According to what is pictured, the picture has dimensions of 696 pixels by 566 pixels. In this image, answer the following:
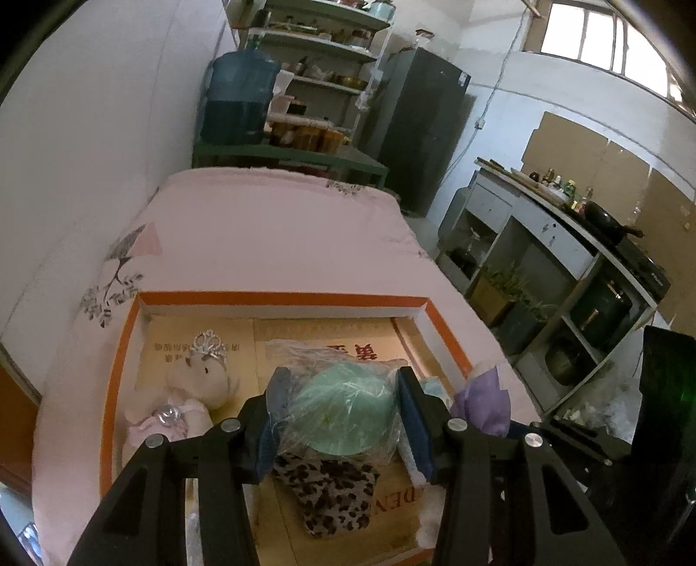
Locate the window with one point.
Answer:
(609,39)

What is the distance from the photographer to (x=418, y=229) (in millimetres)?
2119

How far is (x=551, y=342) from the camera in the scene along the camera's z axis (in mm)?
1026

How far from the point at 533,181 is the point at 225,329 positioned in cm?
138.3

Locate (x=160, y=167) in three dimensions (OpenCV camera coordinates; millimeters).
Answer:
(-415, -307, 436)

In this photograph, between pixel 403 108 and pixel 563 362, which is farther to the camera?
pixel 403 108

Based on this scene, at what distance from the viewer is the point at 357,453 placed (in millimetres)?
96

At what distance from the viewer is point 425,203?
2326 mm

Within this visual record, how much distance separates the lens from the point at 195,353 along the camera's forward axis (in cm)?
15.5

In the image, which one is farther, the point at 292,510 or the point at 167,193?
the point at 167,193

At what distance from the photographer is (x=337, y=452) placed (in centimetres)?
9.3

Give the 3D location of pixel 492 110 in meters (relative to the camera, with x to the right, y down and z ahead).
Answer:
(1.207, -1.589, 1.506)

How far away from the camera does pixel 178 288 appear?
23.9 centimetres

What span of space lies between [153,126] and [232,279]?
409mm

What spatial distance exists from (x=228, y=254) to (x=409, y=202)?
89.27 inches

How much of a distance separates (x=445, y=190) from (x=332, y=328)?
2.390 meters

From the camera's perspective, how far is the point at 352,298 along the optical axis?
0.258 metres

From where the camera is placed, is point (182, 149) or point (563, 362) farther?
point (563, 362)
